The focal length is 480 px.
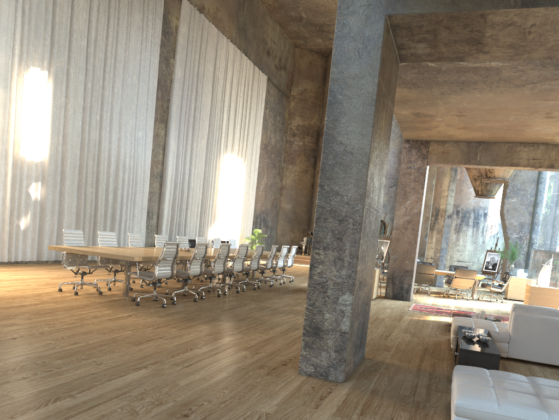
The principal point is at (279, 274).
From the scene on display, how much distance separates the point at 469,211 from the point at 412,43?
20575 millimetres

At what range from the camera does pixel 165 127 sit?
15886 mm

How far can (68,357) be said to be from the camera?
14.2 feet

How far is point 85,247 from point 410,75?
18.9 feet

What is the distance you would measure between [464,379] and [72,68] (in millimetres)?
11841

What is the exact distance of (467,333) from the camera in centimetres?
527

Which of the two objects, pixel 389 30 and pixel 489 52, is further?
pixel 489 52

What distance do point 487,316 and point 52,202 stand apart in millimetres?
10019

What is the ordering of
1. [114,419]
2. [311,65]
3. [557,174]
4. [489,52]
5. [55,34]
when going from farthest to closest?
[557,174]
[311,65]
[55,34]
[489,52]
[114,419]

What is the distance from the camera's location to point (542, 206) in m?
23.6

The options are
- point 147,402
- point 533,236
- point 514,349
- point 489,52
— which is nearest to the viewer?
point 147,402

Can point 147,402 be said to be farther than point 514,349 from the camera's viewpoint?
No

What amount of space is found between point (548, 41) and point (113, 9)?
1193cm

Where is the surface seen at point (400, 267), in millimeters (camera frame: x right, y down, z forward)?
(2948, -191, 11695)

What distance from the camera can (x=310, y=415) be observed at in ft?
11.5

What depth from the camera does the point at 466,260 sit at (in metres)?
23.8

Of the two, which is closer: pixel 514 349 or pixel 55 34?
pixel 514 349

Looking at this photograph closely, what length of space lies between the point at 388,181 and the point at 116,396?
2389 centimetres

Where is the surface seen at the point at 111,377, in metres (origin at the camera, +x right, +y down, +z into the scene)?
(-1.37, 0.83, 3.91)

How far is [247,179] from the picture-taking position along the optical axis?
22202 millimetres

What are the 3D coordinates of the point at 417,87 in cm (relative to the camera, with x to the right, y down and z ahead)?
(222, -300, 768)

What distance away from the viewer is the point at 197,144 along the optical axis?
57.8 feet

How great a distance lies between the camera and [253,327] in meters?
6.52
